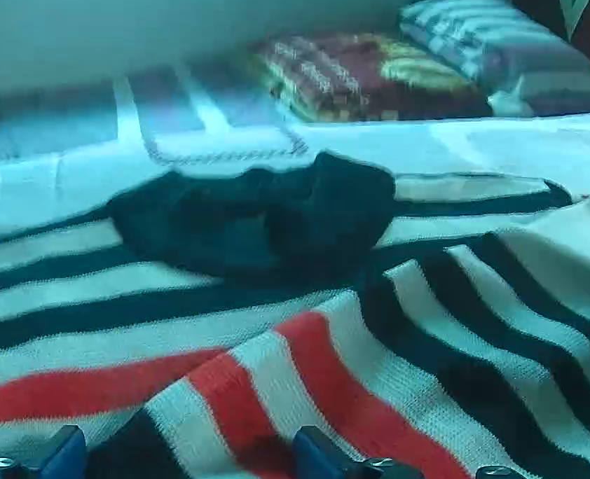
As seen in the photo, which lies farther from the camera: the cream knit sweater near (65, 320) or the black collar near (261, 229)?
the black collar
Please report the distance between the lens and the point at (39, 67). Use inches.
about 57.8 inches
How far does the point at (199, 208) lie from the point of view of this shot, in inches?
about 10.2 inches
Give me the depth of the point at (303, 68). Use inches.
about 49.4 inches
Answer this for the image: the point at (525, 455) closer to the camera than the point at (311, 87)? True or false?
true
Depth reading at the point at (459, 281), in inches?
about 8.2 inches
Could you work out the distance between the point at (39, 67) and the cream knit sweater near (65, 320), in inches?
about 61.9 inches
Between the point at (303, 68) and the black collar near (261, 229), what's the distance, in inches?
about 42.9 inches
